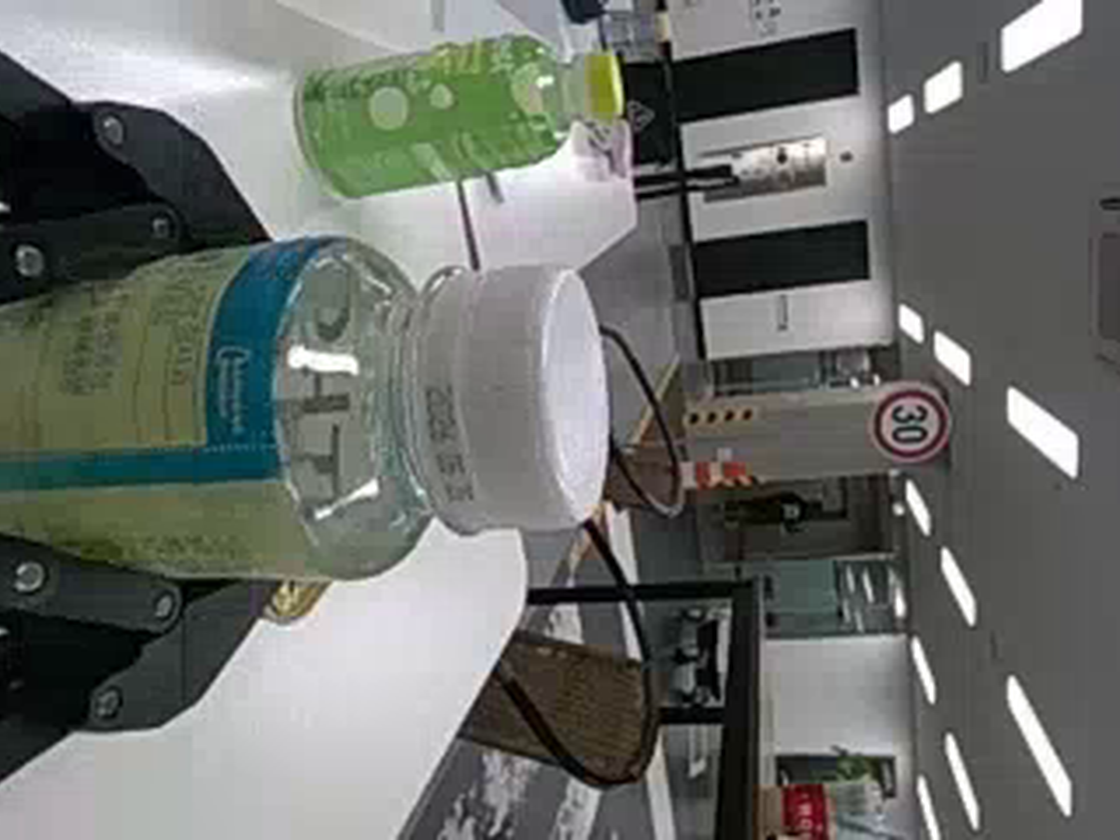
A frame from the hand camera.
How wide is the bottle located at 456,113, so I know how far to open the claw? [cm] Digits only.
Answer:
5.7
